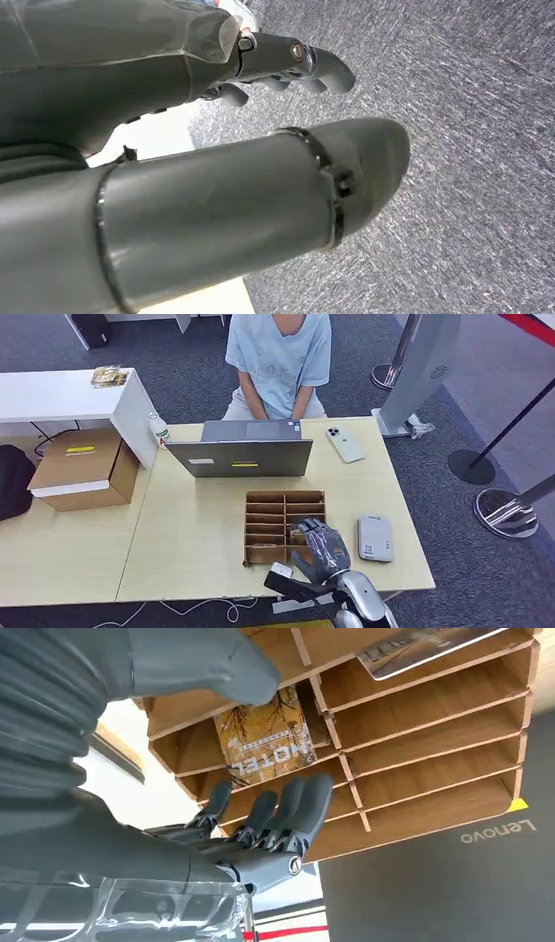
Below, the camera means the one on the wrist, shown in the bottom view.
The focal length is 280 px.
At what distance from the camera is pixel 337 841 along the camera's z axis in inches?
8.49

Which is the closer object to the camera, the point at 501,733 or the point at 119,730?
the point at 501,733

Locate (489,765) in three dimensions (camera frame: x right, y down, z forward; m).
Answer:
(0.133, -0.014, 0.176)

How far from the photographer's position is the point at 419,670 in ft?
0.45

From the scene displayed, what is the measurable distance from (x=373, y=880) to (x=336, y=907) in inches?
1.77

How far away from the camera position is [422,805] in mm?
204

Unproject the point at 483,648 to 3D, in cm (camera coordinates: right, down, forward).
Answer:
(9.5, -6.4, 13.0)

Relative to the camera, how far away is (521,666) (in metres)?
0.14

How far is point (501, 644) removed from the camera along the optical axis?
0.13 meters

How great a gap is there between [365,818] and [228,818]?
9.6cm

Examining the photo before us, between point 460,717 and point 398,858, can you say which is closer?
point 460,717

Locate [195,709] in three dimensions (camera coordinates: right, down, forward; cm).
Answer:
(-4.4, -4.2, 15.1)

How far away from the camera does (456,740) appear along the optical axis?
0.17m

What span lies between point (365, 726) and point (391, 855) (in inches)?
6.84

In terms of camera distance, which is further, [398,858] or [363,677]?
[398,858]

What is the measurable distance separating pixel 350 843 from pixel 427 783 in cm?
6.8

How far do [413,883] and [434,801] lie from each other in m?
0.10

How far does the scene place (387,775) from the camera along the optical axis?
7.65 inches

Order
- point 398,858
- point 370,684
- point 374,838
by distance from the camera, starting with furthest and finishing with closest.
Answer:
point 398,858
point 374,838
point 370,684

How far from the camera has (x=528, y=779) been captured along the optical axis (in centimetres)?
27.7

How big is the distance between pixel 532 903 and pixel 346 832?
15.8 cm

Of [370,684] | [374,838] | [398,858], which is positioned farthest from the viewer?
[398,858]

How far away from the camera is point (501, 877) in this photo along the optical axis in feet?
0.78
